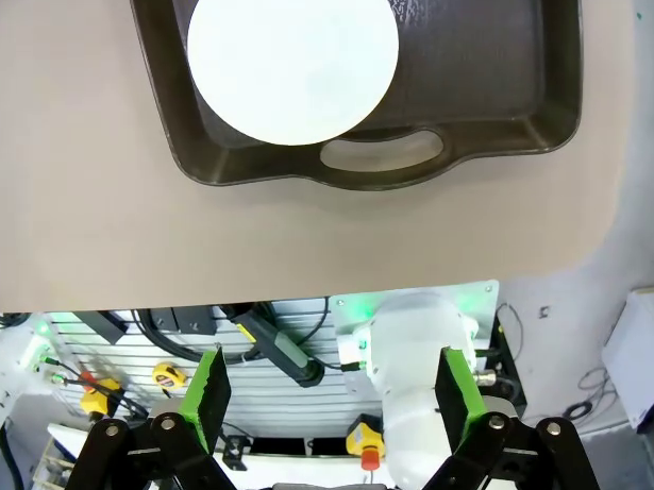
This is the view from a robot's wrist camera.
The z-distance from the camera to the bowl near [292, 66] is 7 inches.
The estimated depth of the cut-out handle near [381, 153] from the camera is 10 inches.
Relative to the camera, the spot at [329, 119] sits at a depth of 8 inches.
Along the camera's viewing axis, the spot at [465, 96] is 10 inches out.
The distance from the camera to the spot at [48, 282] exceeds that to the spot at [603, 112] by 5 inches.
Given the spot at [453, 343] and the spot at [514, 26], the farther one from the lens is the spot at [453, 343].
